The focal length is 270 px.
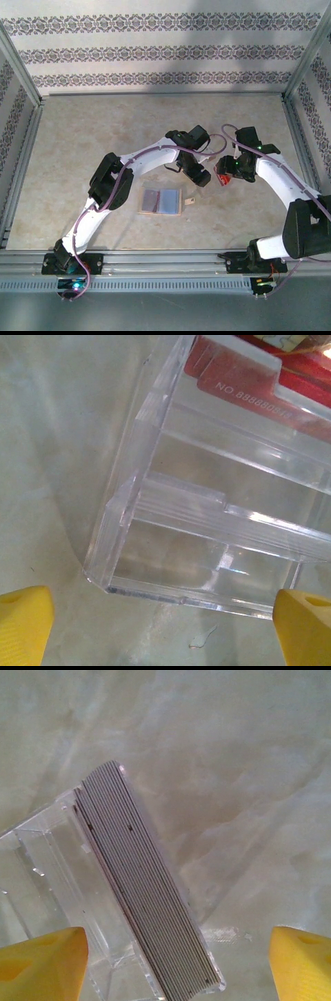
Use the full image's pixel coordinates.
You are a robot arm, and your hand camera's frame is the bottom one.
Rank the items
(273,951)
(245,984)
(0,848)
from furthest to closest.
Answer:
1. (0,848)
2. (245,984)
3. (273,951)

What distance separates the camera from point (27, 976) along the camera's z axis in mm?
62

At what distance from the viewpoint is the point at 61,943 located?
7.8 centimetres

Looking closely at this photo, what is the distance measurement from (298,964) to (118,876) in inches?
2.36

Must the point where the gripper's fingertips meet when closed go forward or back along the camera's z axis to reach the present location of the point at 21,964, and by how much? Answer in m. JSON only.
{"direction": "back", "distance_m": 0.022}

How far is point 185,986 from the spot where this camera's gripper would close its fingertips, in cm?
1.7

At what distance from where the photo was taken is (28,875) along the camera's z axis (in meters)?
0.20

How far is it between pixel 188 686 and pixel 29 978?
15.6cm

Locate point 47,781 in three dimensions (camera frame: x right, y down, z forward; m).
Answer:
(-0.078, -0.036, 0.182)

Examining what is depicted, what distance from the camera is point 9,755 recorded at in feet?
0.61

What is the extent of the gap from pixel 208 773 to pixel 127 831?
0.09 metres

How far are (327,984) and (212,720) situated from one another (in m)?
0.14

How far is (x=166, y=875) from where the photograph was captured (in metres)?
0.09

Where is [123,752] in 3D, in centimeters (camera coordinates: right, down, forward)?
(-2.6, -5.1, 16.9)

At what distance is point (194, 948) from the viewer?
3.66 inches

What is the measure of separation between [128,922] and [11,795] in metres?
0.14

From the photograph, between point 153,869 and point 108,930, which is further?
point 108,930

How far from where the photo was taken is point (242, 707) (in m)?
0.15

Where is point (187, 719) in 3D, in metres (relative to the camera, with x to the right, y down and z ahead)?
(0.013, -0.068, 0.157)

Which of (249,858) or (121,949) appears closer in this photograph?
(249,858)

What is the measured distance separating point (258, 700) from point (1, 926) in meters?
0.23

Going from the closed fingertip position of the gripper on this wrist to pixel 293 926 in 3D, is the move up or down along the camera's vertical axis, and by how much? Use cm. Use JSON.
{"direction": "down", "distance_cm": 2.0}

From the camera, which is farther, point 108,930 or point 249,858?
point 108,930

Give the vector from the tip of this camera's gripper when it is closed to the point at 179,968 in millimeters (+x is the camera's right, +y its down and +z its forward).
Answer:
(0, 10, 1)

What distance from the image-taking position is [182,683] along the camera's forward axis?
15.5cm

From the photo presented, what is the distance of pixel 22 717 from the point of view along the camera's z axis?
17.9 cm

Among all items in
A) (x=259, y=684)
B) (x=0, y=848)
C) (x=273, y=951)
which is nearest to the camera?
(x=273, y=951)
